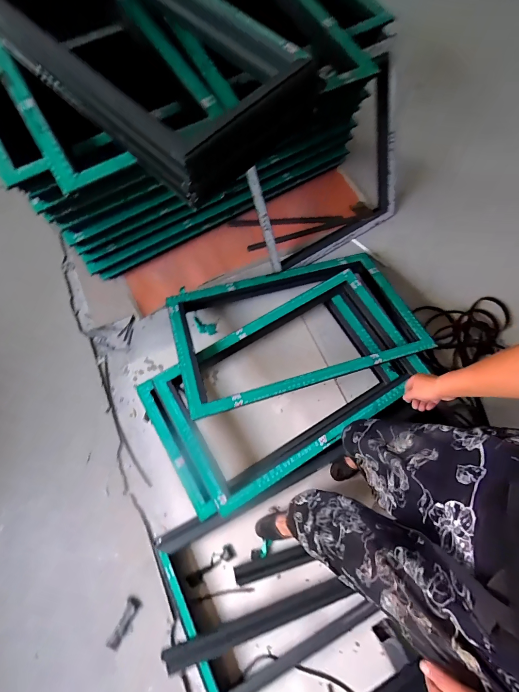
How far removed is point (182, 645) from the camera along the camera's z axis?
102.4cm

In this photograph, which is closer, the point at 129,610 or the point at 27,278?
the point at 129,610

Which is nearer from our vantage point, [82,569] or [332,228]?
[82,569]

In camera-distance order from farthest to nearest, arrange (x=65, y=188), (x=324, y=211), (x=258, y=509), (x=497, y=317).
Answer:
(x=324, y=211), (x=497, y=317), (x=258, y=509), (x=65, y=188)

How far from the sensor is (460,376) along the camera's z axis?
0.55m

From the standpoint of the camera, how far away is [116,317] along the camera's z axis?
4.770 feet

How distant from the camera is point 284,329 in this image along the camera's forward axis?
146.9 cm

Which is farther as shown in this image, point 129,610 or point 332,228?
point 332,228

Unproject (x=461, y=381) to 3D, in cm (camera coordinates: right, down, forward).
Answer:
(36.0, 6.4, 55.1)

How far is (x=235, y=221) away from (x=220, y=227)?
0.08m

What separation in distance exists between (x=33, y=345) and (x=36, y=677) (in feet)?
3.97

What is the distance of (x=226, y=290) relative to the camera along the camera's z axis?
1437mm

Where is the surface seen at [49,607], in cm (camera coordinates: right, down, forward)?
(-73.3, 91.1, 107.7)

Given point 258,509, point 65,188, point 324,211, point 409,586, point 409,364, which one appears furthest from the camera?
point 324,211

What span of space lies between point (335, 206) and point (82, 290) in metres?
1.40

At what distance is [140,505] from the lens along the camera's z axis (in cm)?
123.0

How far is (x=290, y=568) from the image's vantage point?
116.0 centimetres

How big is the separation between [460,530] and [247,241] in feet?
4.63

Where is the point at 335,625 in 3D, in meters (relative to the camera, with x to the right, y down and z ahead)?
(0.276, 1.015, 1.121)

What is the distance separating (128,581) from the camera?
1.15m

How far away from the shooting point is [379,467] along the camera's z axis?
2.282 ft

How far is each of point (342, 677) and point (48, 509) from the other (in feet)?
4.04

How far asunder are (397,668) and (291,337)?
4.104ft
